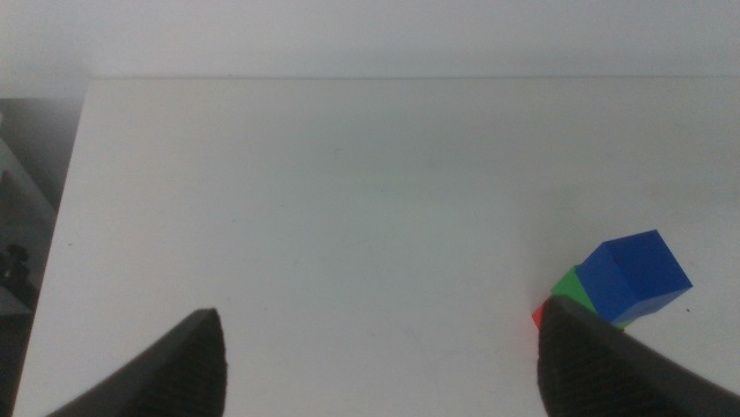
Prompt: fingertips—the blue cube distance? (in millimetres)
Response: 319 mm

